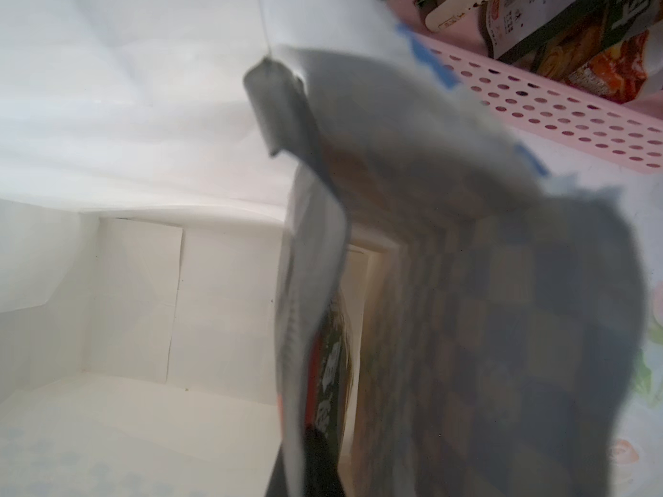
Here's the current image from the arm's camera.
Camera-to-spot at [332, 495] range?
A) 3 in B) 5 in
A
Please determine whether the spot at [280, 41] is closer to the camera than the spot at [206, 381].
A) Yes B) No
A
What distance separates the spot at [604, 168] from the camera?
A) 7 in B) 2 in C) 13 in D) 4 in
C
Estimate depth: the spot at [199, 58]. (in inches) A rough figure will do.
3 in
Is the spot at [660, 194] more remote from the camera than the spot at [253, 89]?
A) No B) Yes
B
